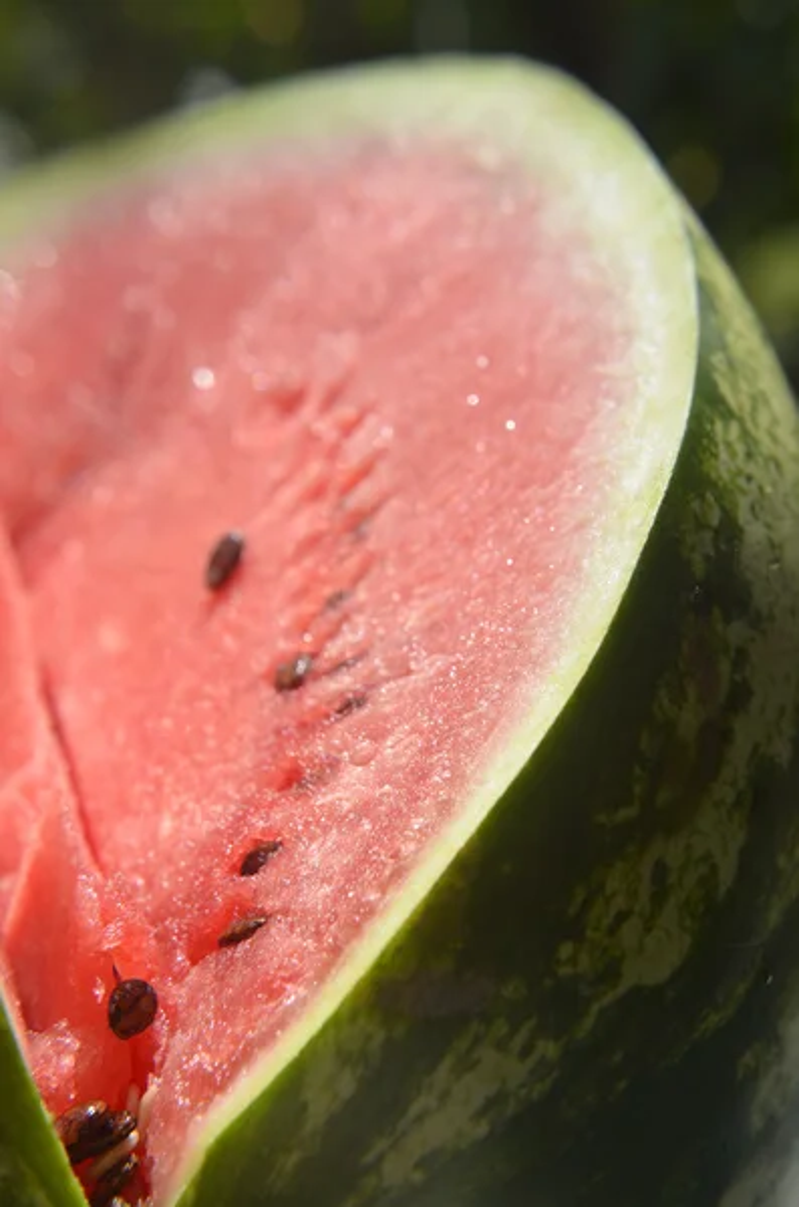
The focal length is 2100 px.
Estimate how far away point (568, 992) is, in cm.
29.4
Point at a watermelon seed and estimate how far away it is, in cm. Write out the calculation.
Position in the image: (93, 1129)
Edge pixels: (59, 1137), (135, 1121)
Span in pixels = sqrt((135 - 59)^2 + (1137 - 1121)^2) = 78 px
Actual span ≈ 1.1 cm
Depth = focal length * actual span / span in pixels = 2100 * 1.1 / 78 = 29.6 cm
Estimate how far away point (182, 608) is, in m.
0.377
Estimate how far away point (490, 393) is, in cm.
35.2
